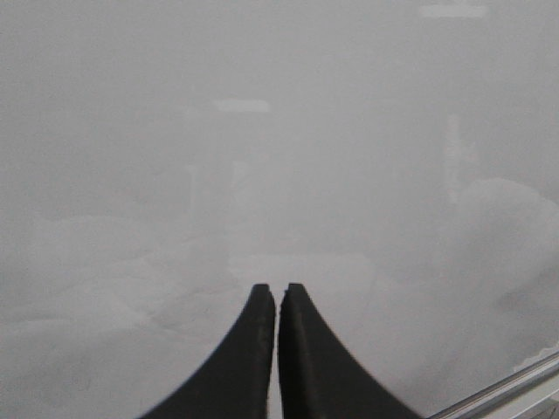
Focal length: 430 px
### How far is it from the surface at <274, 361> over to the surface at <285, 389>?
2.4 inches

### is the surface at <173, 386> further away than 11 inches from cam
no

### Need depth of the surface at <341, 372> from the camera.
2.9 inches

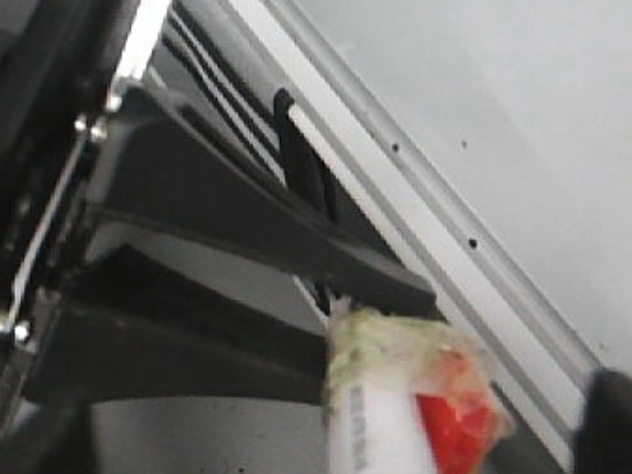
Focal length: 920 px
### How far is it from the surface at <119, 223> over to the surface at <331, 373>?
2.3 inches

### is the surface at <331, 373> further away than 3 inches from cam
yes

### Need depth of the surface at <439, 70> from the camera.
11.2 inches

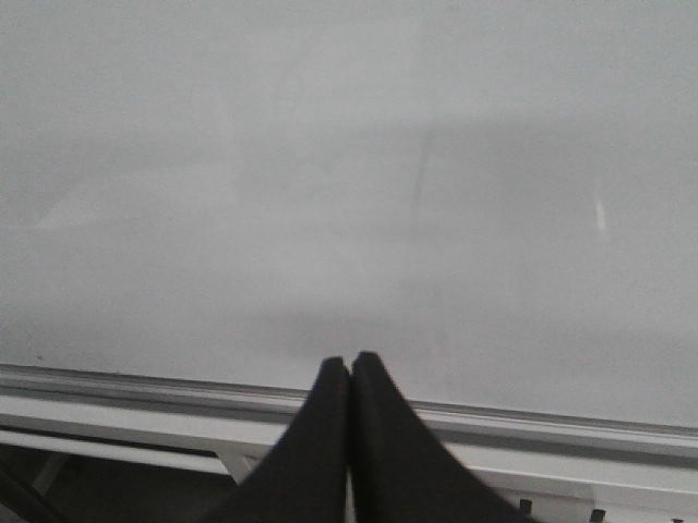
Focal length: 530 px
### How far is it from the surface at <307, 472> over to the surface at <286, 284>?
8.2 inches

### is the surface at <203, 294> further away than 5 inches from cam
yes

### Need depth of the surface at <307, 472> from the camera.
2.8 inches

